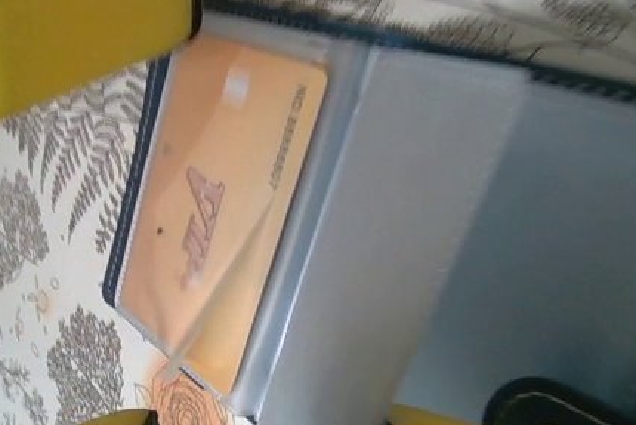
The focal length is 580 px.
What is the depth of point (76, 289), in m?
0.225
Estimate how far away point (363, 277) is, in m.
0.120
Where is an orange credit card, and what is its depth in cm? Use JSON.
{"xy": [243, 102], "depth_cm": 14.6}
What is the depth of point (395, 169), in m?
0.118
